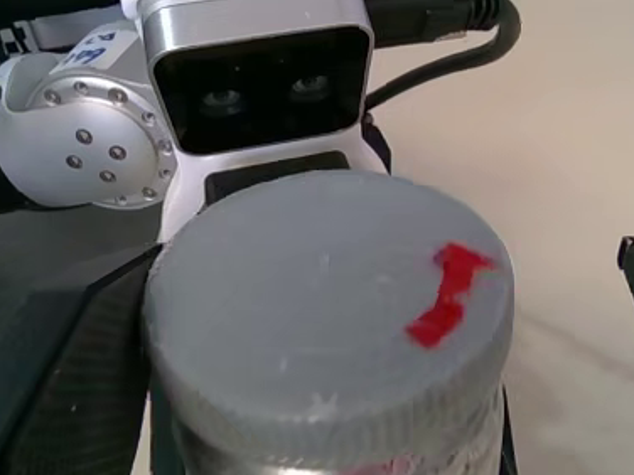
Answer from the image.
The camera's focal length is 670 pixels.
Give the depth of the grey ribbed lid near <324, 298> relative to the camera.
A. 39 millimeters
B. 76 millimeters
C. 149 millimeters
D. 291 millimeters

B.

Pixel <29, 352> or pixel <402, 14>, which one's closer?
A. pixel <29, 352>
B. pixel <402, 14>

A.

Estimate how far pixel <182, 49> lies from pixel <29, 352> in the physical scene.
A. 60 millimeters
B. 32 millimeters

A.

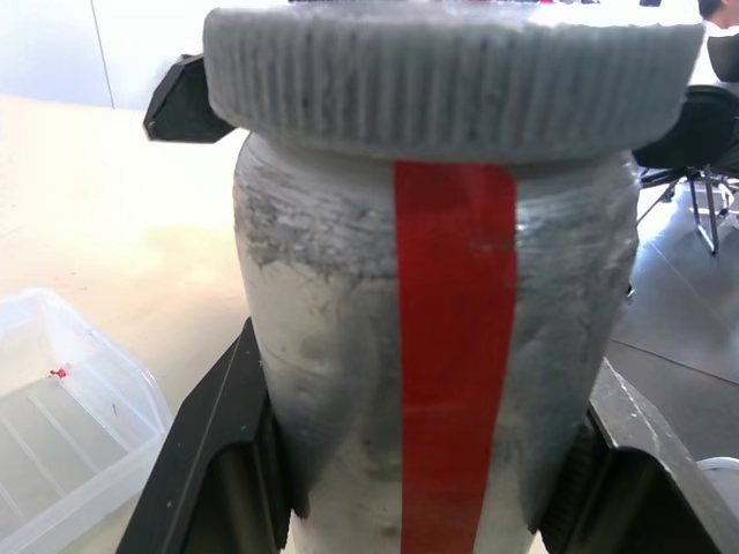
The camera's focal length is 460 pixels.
Give the depth of pixel <73, 404> relative to the camera.
A. 208 millimeters
B. 371 millimeters

A.

Pixel <69, 278> or pixel <553, 471>, which one's closer?
A. pixel <69, 278>
B. pixel <553, 471>

B.

Estimate how far pixel <73, 404> lies from pixel <69, 278> in the physical scene.
A. 56 millimeters
B. 81 millimeters
C. 118 millimeters

C.

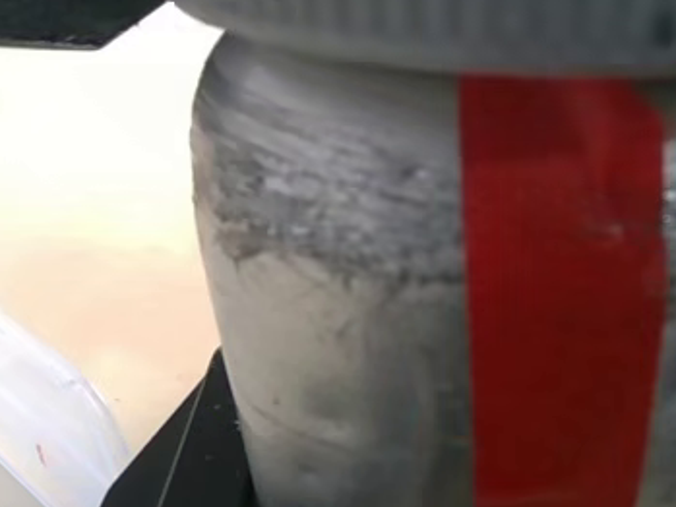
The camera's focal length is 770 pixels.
Give the depth of pixel <4, 430> relative to the camera.
A. 227 millimeters
B. 109 millimeters

A.

Estimate how far pixel <235, 266> lies from pixel <152, 494> in the physical scene.

21 millimeters

